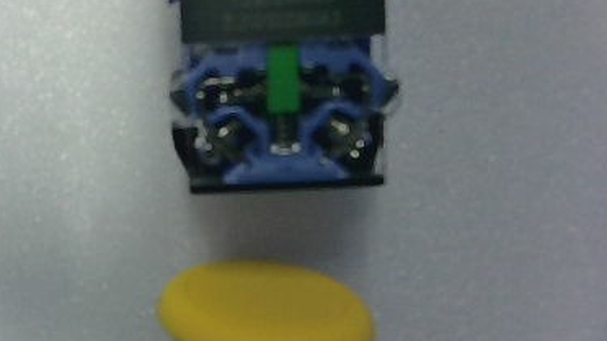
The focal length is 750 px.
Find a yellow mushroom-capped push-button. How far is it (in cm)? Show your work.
Pixel: (265, 317)
Opposite edges: (158, 310), (372, 322)
Apparent size = sqrt((372 - 158)^2 + (322 - 310)^2) = 214 px
Physical size ≈ 3.8 cm
Distance from the camera = focal length * physical size / apparent size = 750 * 3.8 / 214 = 13.3 cm
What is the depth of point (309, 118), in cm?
12.7
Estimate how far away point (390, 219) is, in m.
0.17
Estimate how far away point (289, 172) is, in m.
0.13
